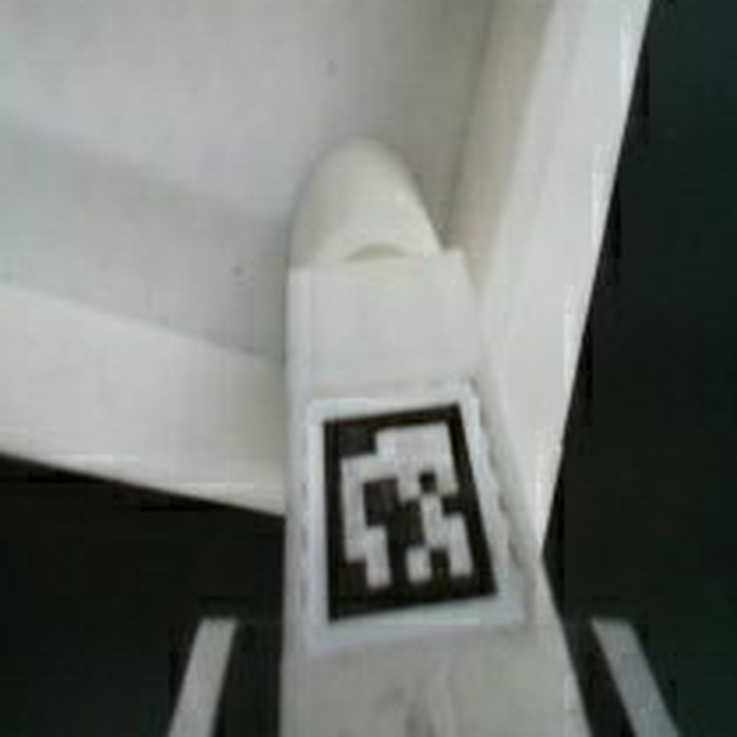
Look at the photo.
- Which of these two is further from the camera: point (227, 491), point (608, 541)?
- Point (608, 541)
- Please report the distance between the lens and point (661, 551). Round it. Write numbers in words.
- Seventeen centimetres
- Please tell me the depth of point (135, 410) as seen from the camera. Round it. Write numbers in words.
- Eleven centimetres
- From this vantage point, how far off is point (142, 100)? Round it. Write numbers in words.
- Twelve centimetres
- What distance is point (248, 297) from the camera at? Round it. Write numbers in words.
- Thirteen centimetres
